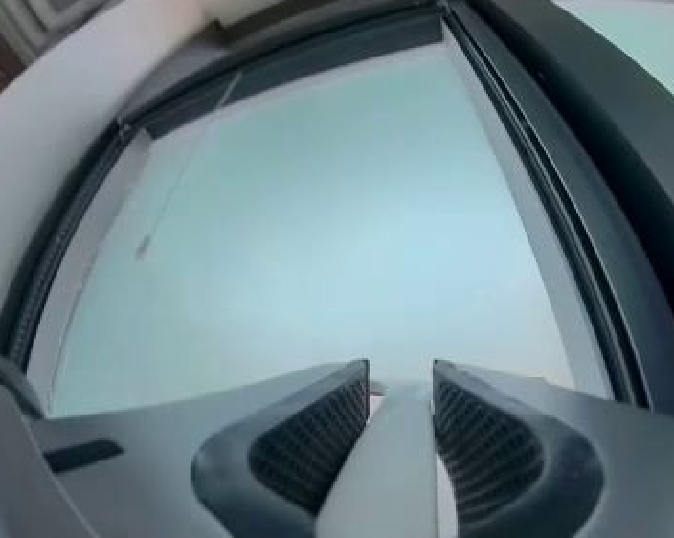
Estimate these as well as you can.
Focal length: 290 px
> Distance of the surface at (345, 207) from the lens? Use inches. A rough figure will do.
approx. 13 in
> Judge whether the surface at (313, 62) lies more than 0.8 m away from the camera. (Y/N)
N
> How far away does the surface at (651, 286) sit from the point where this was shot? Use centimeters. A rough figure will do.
approx. 10 cm
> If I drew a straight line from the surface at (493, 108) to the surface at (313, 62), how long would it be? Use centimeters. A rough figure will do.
approx. 41 cm
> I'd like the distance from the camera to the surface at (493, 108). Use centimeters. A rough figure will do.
approx. 25 cm
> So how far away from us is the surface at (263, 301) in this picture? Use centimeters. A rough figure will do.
approx. 32 cm
